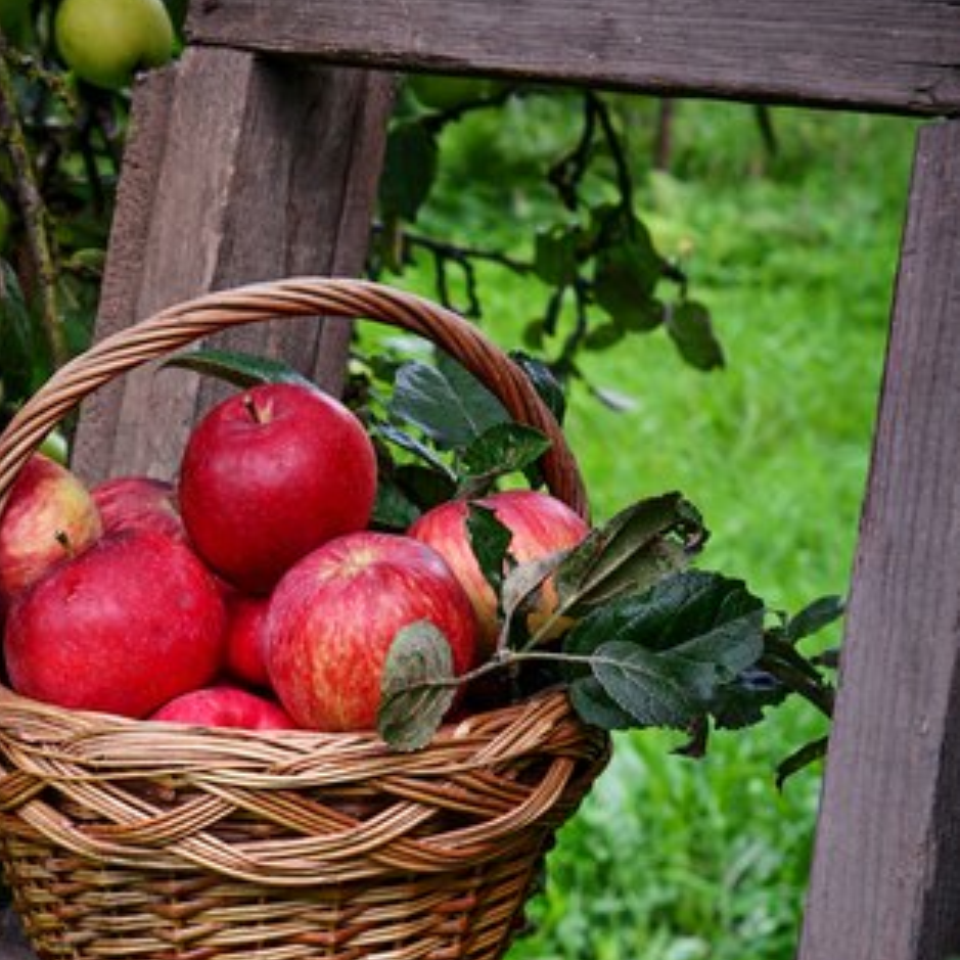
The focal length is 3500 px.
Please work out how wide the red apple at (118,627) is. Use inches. 3
